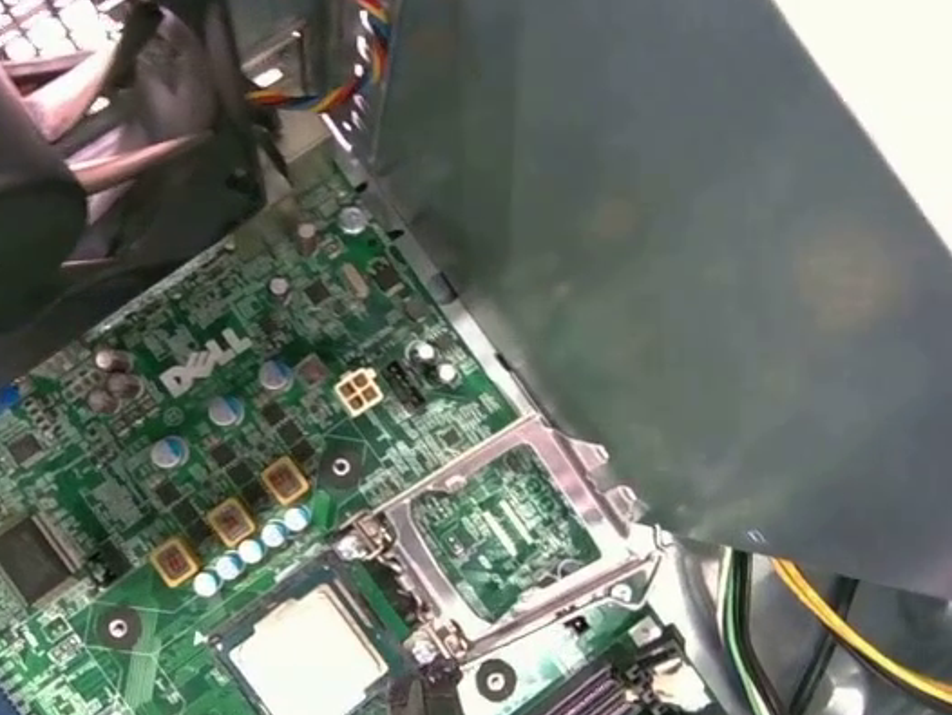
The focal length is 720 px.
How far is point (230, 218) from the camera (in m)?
0.144
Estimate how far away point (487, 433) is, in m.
0.207
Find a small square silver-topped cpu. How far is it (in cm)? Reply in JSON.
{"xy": [308, 663], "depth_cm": 19.4}
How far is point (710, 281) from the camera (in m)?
0.104
